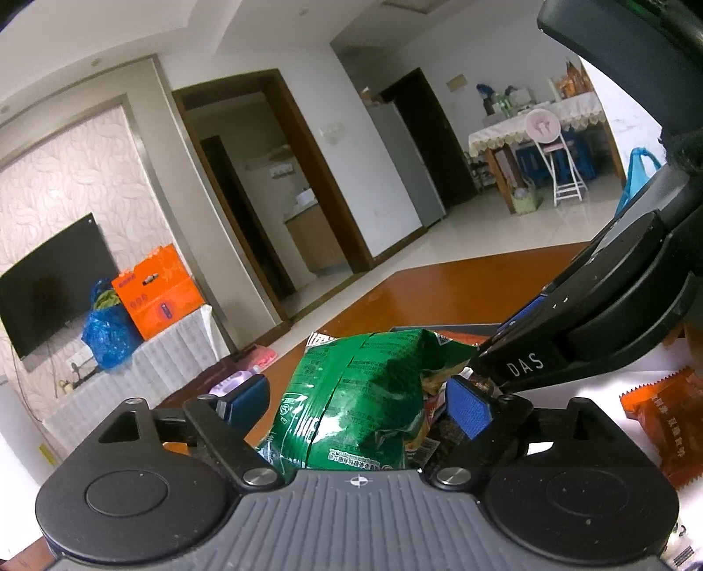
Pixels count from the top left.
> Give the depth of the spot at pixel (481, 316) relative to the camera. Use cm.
Looks like 35.7 cm.
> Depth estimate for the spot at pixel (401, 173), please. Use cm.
Around 336.6 cm.
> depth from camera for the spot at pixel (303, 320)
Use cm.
Around 257.0 cm.
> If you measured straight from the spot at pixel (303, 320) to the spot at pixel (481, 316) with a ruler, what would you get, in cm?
Estimated: 228.8 cm.
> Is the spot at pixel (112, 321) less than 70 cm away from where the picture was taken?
No.
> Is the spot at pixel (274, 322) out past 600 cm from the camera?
No.
